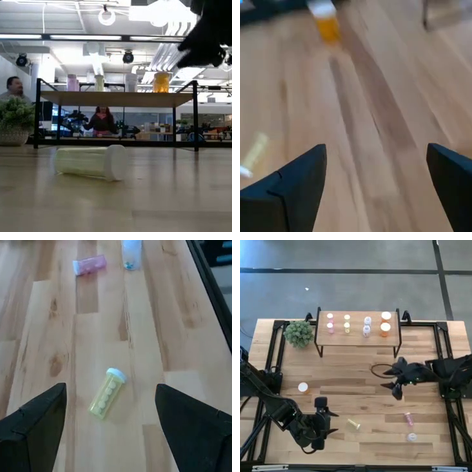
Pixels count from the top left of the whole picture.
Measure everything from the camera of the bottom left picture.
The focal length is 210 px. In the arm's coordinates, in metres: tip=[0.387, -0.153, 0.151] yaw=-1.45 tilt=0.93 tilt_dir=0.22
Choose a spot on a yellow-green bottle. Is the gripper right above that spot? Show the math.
Yellow-green bottle: pixel (106, 393)
Going straight down, the gripper lands at: (124, 447)
Gap right in the picture ≈ -0.019 m
Gap up in the picture ≈ 0.069 m
Picture right, in the arm's axes = (cos(yaw), sin(yaw)) = (cos(-1.45), sin(-1.45)) = (0.121, -0.993)
Picture up, in the arm's axes = (-sin(yaw), cos(yaw)) = (0.993, 0.121)
Move = gap right × picture right + gap up × picture up = -0.019 × (0.121, -0.993) + 0.069 × (0.993, 0.121) = (0.066, 0.027) m
Target = tip + move = (0.387, -0.153) + (0.066, 0.027) = (0.453, -0.126) m
Distance to move = √(0.066² + 0.027²) = 0.071 m
Lined up (within 0.02 m)? 0.071 ≥ 0.02, so no
